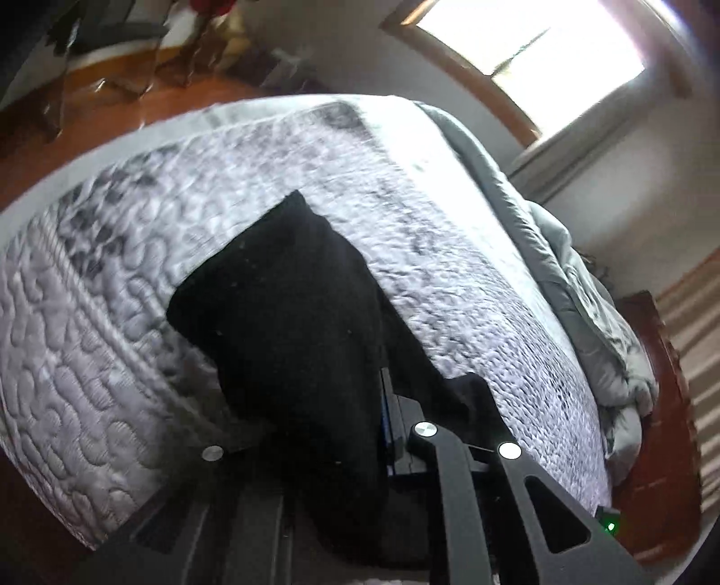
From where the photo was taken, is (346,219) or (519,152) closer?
(346,219)

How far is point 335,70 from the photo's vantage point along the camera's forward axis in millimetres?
1470

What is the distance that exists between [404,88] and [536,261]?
1.478 metres

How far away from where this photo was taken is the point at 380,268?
0.320m

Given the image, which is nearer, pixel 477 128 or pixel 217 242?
pixel 217 242

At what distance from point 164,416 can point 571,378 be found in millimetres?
986

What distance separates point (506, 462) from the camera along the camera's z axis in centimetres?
5.8

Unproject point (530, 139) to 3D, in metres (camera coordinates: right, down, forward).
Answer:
(1.196, -1.167, 1.398)

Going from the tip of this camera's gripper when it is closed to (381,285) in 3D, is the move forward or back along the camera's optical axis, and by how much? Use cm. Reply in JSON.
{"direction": "forward", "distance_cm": 17.5}

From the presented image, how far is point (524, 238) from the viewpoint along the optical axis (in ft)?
3.175

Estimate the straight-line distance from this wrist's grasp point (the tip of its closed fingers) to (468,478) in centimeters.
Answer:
8.0

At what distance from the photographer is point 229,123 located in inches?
11.36

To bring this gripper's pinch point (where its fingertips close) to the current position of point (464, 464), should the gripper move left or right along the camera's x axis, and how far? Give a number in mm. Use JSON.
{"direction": "right", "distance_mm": 28}

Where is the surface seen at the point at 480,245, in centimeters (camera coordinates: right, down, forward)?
(32.5, -16.4, 68.5)

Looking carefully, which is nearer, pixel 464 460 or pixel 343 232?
pixel 464 460

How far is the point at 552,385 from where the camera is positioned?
55.2cm

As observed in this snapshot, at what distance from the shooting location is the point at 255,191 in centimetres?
25.6

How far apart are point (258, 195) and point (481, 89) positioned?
195.8 cm

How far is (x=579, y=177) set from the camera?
4.200 ft

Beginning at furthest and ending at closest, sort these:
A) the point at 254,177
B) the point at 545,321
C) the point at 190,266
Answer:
the point at 545,321 > the point at 254,177 > the point at 190,266

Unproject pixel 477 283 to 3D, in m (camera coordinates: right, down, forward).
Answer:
(0.229, -0.043, 0.505)

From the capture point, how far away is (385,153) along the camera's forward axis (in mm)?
560

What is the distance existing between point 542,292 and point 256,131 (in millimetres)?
1105

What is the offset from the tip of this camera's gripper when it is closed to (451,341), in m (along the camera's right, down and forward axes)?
(0.118, 0.011, 0.209)

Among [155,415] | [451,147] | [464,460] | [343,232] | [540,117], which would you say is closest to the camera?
[464,460]

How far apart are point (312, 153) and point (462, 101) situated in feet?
5.723
